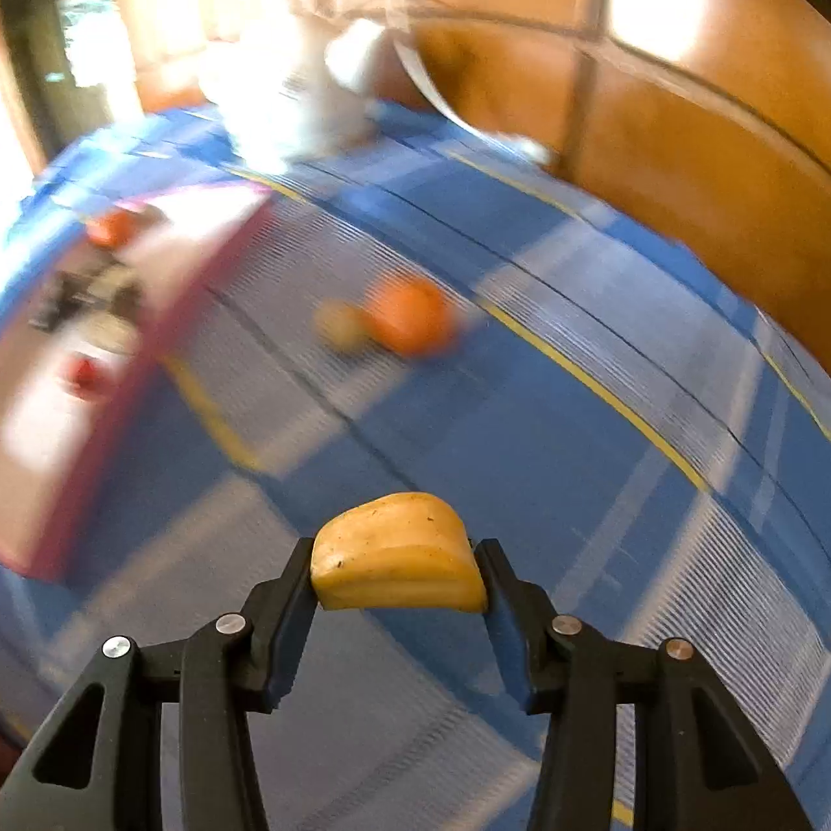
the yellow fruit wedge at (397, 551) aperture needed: 4.1 centimeters
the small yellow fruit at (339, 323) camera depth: 18.5 centimeters
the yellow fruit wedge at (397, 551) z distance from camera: 9.3 centimeters
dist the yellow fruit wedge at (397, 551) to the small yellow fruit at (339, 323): 12.7 centimeters
